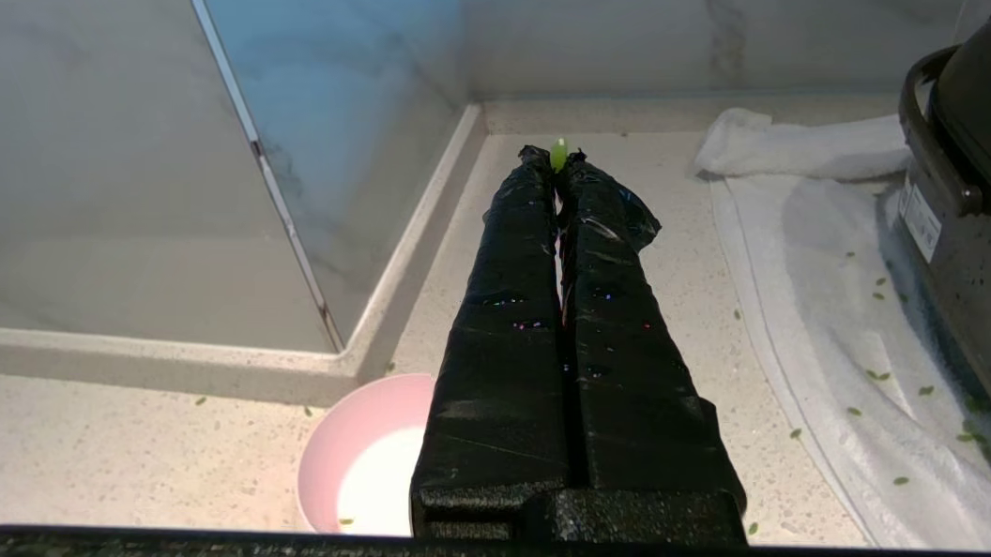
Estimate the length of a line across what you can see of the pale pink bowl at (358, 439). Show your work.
Actual span ≈ 10.5 cm
Edges: (300, 512), (411, 374)
Span in pixels = √((411 - 300)² + (512 - 374)²) = 177 px
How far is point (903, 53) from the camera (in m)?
0.597
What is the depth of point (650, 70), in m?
0.656
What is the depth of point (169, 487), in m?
0.411
